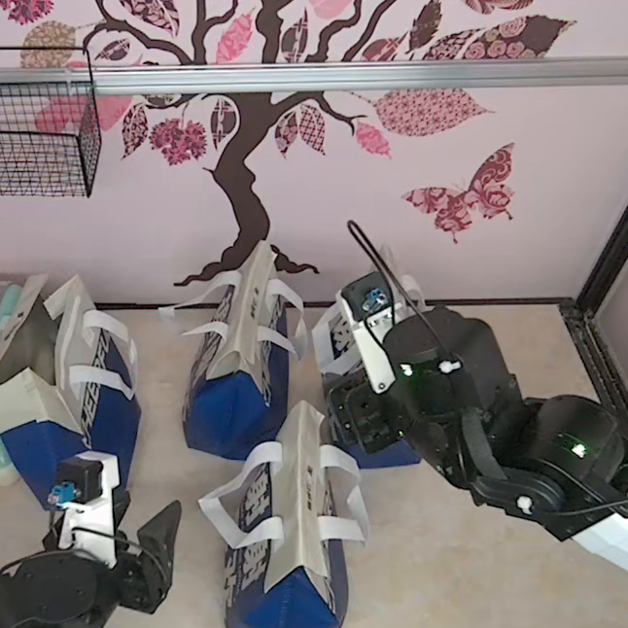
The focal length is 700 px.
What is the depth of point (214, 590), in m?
0.893
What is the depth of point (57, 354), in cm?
82.0
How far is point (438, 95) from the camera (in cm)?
99.4
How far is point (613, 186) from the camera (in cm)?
110.0
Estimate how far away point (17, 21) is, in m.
0.904
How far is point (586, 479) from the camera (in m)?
0.427
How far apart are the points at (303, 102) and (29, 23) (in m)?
0.380
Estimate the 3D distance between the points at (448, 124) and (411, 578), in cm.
64.5
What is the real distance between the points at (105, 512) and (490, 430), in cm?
30.4
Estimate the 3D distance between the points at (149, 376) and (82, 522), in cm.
58.6
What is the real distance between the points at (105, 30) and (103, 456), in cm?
61.0
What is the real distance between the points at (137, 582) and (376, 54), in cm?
75.2
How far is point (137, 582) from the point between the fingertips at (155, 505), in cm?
10.7
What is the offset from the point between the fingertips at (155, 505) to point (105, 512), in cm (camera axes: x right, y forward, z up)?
-3.1, -10.5, 1.4
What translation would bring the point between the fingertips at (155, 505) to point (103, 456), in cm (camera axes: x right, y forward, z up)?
-3.4, -9.4, 5.9
